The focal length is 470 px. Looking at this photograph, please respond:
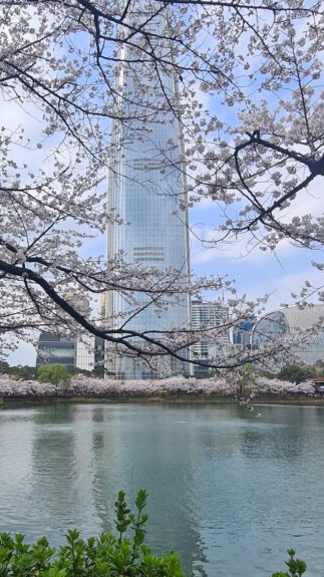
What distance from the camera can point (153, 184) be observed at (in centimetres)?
621

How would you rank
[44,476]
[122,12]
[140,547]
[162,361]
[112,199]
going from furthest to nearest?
[44,476] > [112,199] > [162,361] > [122,12] > [140,547]

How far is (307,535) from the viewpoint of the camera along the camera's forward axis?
29.1 feet

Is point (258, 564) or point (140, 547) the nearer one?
point (140, 547)

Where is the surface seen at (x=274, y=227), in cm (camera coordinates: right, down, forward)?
(131, -71, 554)

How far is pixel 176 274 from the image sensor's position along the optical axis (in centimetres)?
668

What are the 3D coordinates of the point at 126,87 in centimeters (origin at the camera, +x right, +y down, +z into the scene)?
(-43, -242, 565)

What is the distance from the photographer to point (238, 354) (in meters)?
5.99

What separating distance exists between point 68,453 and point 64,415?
837 inches

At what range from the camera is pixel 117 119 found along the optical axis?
5.33 m

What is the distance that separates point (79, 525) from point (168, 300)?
507cm

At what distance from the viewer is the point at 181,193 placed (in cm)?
715

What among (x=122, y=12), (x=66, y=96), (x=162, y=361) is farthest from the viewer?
(x=162, y=361)

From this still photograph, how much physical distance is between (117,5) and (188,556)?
7.86 metres

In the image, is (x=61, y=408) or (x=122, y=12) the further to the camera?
(x=61, y=408)

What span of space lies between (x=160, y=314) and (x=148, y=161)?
2277 mm

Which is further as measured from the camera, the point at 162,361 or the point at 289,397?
the point at 289,397

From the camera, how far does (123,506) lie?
2193mm

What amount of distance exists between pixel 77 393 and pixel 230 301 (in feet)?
203

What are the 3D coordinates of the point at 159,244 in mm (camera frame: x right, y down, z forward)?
(-85, -1367, 14557)

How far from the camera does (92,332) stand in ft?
17.1

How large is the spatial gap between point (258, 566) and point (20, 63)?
7879mm

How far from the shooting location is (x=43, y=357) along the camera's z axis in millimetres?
9852
